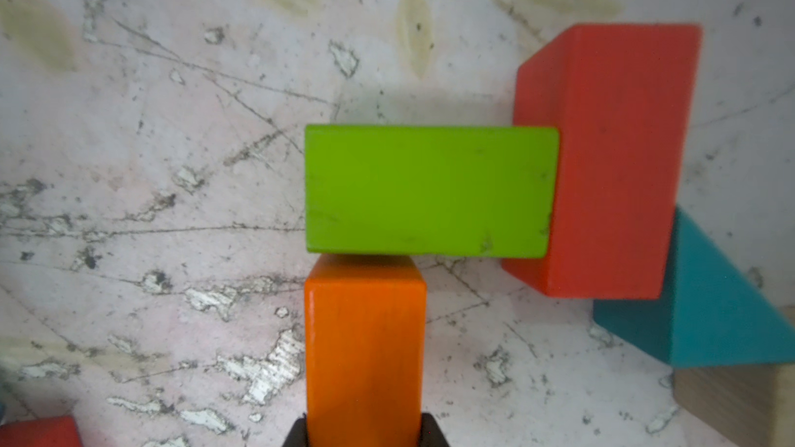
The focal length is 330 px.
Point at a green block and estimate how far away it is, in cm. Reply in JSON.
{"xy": [427, 190], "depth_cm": 8.0}
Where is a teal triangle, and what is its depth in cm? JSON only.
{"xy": [715, 308], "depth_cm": 8.2}
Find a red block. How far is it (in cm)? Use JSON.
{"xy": [613, 155], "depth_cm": 7.7}
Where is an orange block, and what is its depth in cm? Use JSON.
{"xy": [366, 347], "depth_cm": 8.2}
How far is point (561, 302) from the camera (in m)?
0.114
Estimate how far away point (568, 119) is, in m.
0.076
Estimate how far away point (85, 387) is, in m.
0.125
